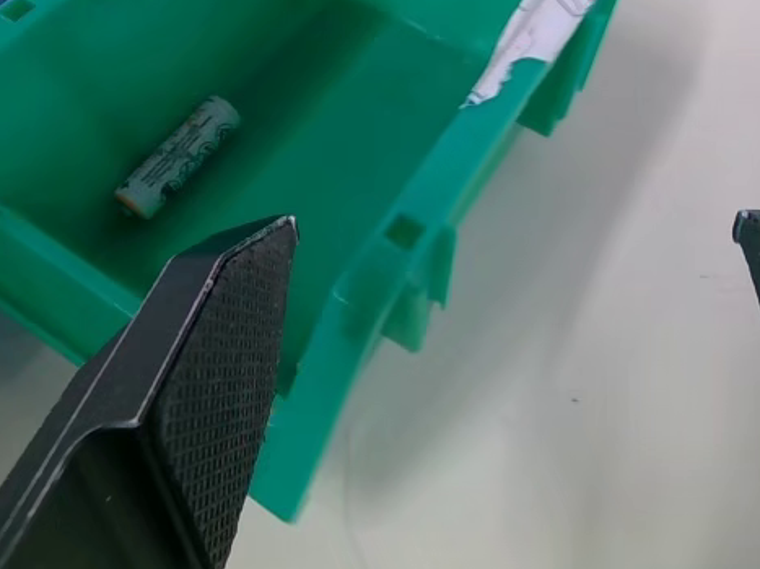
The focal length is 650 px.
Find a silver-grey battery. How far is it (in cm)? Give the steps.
Position in the image: (196, 140)
Endpoints: (125, 211), (231, 105)
Span in pixels = sqrt((231 - 125)^2 + (211 - 105)^2) = 150 px
True span: about 5.1 cm
Distance from the camera = focal length * true span / span in pixels = 650 * 5.1 / 150 = 22.1 cm
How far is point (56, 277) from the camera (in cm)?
14.9
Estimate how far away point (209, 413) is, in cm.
6.6
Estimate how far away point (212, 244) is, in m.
0.081
